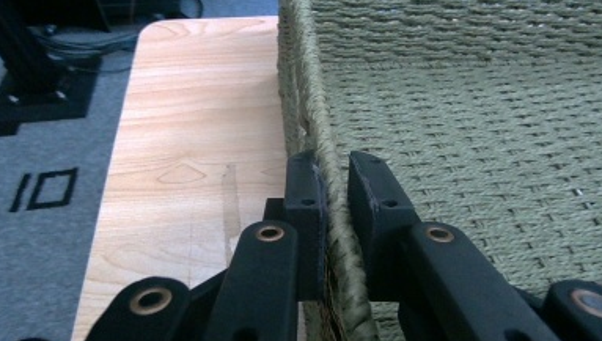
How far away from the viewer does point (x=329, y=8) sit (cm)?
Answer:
25.0 centimetres
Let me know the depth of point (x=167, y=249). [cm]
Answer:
19.7 centimetres
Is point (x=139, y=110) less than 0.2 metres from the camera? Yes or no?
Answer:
no
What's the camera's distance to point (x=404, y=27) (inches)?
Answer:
10.6 inches
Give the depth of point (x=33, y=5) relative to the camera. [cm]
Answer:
113.0 centimetres
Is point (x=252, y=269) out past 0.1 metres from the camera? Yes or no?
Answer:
no
